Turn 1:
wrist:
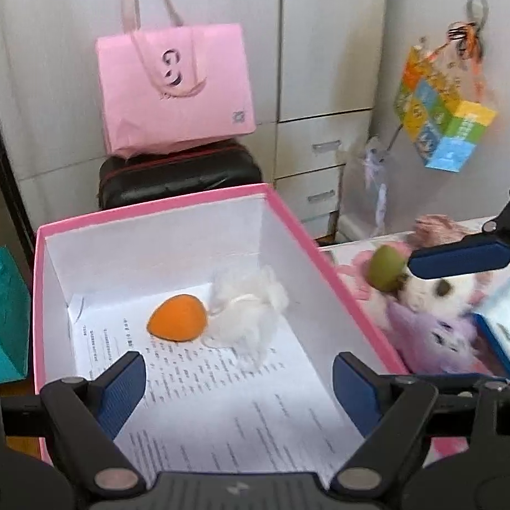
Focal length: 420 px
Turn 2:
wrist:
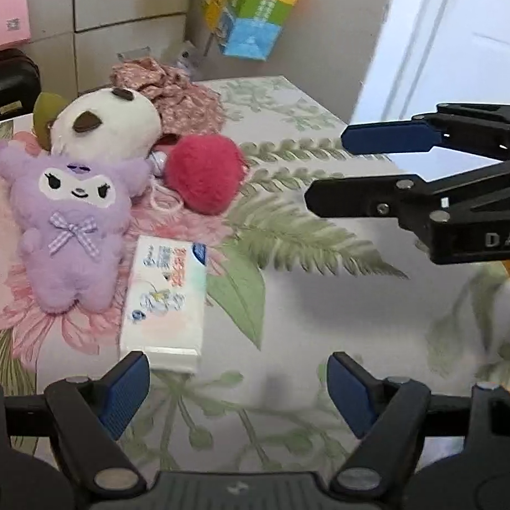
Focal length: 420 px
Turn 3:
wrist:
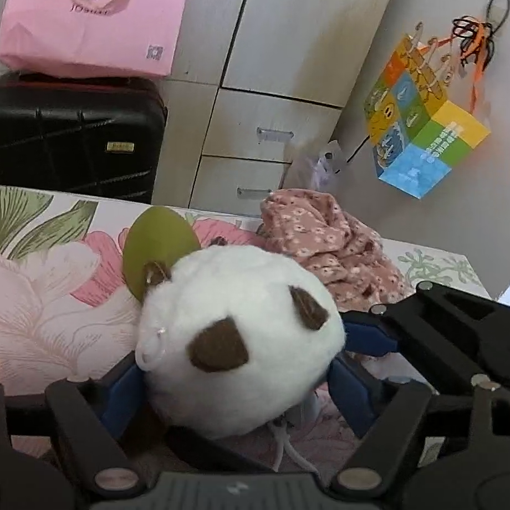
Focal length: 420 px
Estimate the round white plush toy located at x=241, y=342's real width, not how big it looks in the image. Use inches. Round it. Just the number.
3

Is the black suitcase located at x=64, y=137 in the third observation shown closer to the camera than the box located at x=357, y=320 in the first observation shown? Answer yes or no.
no

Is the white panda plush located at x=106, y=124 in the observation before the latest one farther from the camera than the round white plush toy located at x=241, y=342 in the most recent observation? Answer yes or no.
yes

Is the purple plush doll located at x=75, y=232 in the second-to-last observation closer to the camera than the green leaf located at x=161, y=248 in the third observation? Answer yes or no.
no

